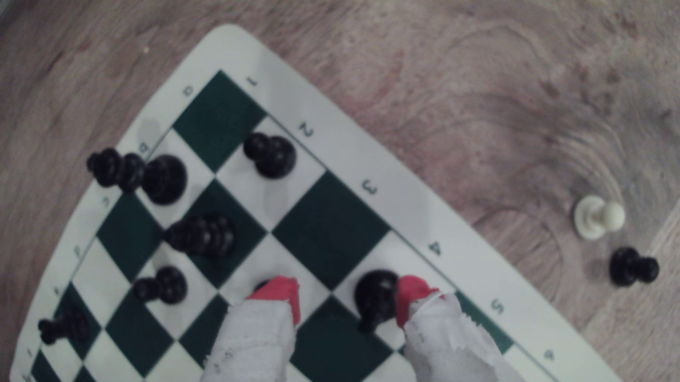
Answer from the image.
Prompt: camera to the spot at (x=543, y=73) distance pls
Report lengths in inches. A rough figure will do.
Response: 7

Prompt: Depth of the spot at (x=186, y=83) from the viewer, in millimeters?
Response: 198

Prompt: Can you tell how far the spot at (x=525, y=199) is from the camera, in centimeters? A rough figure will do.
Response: 17

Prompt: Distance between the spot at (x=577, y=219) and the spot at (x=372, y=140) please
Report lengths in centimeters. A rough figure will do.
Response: 10

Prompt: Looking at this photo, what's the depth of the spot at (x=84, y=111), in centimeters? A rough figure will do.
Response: 21

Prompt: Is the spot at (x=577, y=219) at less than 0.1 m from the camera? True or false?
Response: False.

